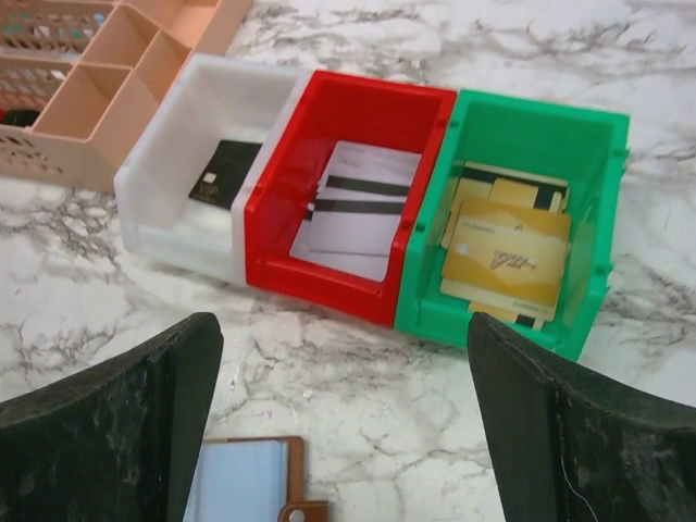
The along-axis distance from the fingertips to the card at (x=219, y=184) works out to 26.4 cm.
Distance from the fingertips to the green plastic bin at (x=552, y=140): 28.0 cm.
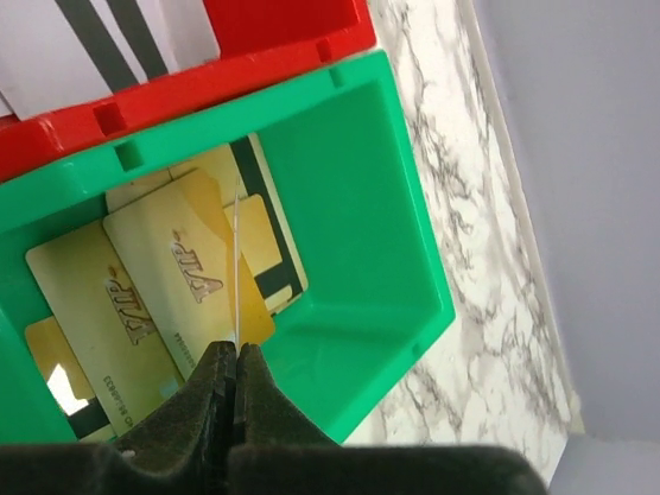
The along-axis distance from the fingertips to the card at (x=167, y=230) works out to 7.3 cm.
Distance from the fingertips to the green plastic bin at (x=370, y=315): 11.3 cm.
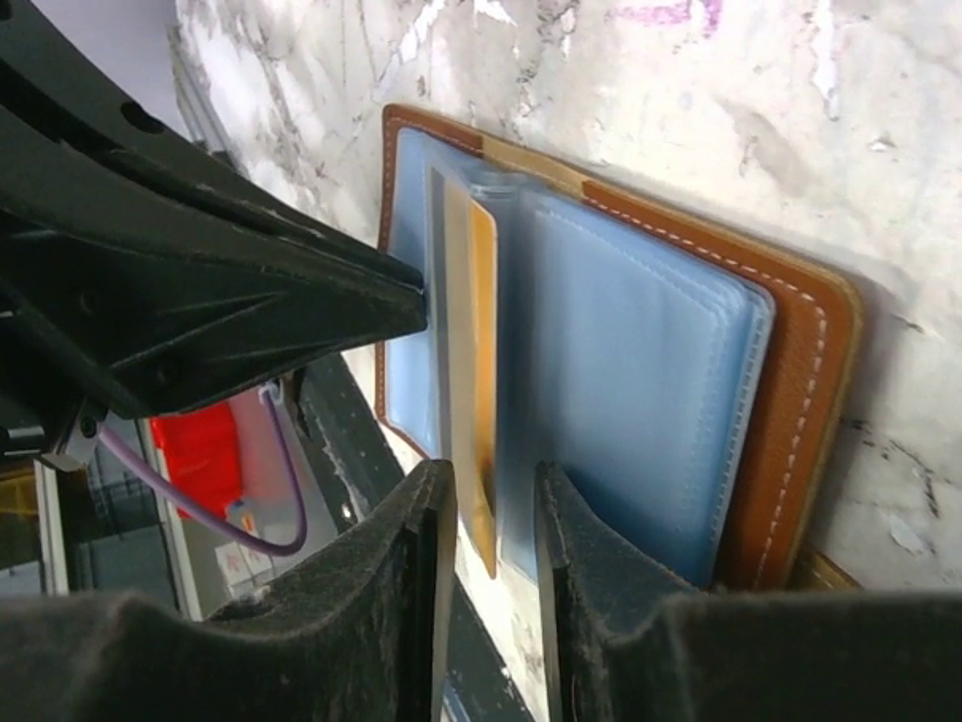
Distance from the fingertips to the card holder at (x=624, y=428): 3.8 cm.
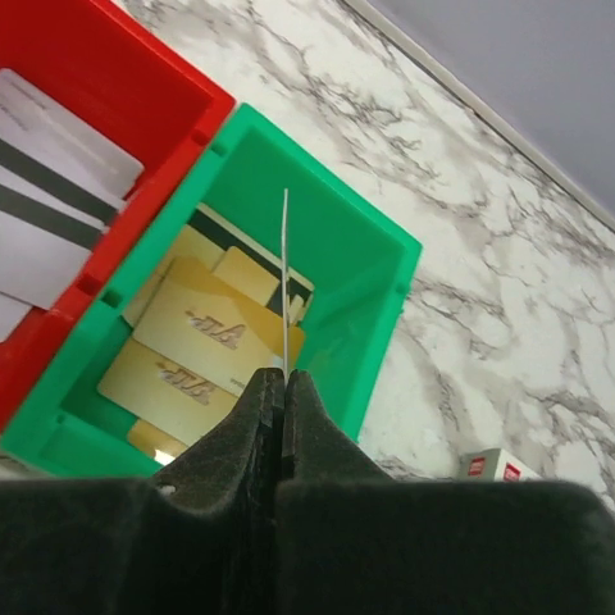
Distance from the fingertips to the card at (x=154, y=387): 14.3 cm.
